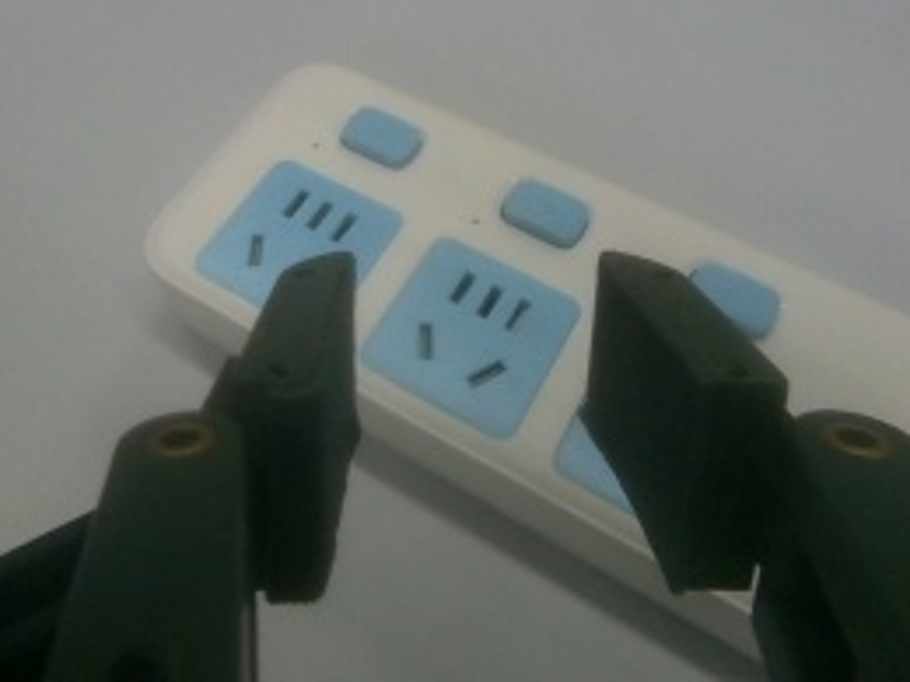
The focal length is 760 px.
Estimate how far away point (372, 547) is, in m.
0.162
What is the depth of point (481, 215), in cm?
16.7
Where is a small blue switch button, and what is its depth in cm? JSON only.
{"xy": [547, 211], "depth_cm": 16.4}
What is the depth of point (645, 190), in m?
0.206
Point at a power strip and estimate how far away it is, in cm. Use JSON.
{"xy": [474, 222], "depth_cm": 16.6}
